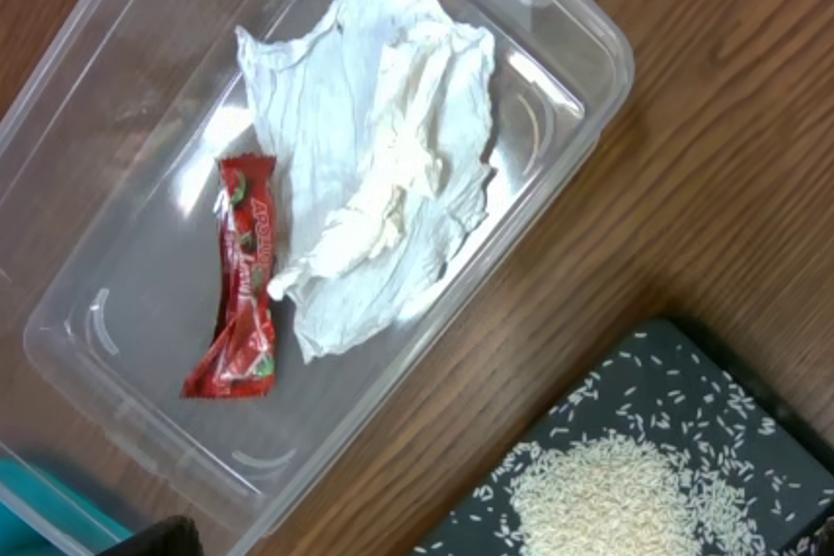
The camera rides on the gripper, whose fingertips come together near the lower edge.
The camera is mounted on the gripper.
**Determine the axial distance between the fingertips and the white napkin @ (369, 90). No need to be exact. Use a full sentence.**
Counting only the direction the gripper points, the white napkin @ (369, 90) is ahead of the jaw tips by 27 cm.

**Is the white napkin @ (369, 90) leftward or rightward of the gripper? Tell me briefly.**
Measured against the claw, the white napkin @ (369, 90) lies left.

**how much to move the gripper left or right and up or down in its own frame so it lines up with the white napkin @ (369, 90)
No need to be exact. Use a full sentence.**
Move the gripper 7 cm to the left and 4 cm up.

